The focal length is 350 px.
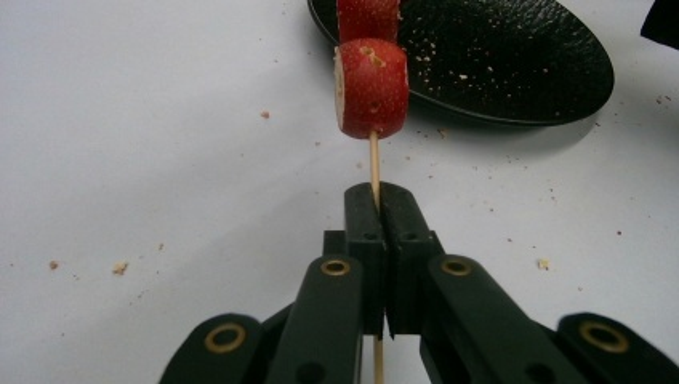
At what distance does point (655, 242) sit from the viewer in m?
0.17

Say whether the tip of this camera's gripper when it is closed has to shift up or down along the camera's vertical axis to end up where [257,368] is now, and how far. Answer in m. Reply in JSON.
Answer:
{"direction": "down", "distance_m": 0.020}

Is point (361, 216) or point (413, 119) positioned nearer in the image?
point (361, 216)

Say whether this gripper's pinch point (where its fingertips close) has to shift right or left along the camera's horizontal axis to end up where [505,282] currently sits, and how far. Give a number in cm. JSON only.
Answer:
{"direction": "right", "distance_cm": 6.1}

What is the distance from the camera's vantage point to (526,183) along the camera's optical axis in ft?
0.60

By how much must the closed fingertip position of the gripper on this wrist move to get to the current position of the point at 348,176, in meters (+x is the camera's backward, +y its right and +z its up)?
(-0.053, -0.006, 0.015)

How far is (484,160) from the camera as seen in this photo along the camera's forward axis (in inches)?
7.42

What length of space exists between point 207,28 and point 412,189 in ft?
0.54

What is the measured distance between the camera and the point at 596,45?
0.801 feet

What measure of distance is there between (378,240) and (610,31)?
1.227 feet

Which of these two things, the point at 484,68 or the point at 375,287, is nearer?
the point at 375,287

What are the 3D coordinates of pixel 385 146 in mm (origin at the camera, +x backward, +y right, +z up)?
(-183, 24, 24)

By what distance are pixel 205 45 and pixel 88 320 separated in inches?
6.35

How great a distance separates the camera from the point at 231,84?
192 millimetres

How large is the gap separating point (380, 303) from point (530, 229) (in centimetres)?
12.0

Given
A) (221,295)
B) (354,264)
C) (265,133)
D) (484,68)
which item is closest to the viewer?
(354,264)

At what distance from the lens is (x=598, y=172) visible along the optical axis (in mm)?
199

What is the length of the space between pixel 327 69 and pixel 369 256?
0.16 metres

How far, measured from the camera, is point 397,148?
18.4cm

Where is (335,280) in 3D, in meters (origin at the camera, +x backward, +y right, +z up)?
(-0.066, -0.001, -0.017)

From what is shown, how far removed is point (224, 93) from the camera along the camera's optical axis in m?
0.19

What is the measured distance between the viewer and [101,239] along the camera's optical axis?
0.13 metres

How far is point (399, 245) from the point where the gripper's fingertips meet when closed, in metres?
0.04

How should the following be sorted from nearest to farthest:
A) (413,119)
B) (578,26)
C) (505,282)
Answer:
1. (505,282)
2. (413,119)
3. (578,26)

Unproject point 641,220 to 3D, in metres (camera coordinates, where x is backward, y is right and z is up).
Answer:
(-0.182, 0.159, -0.015)

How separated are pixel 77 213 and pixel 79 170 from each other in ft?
0.07
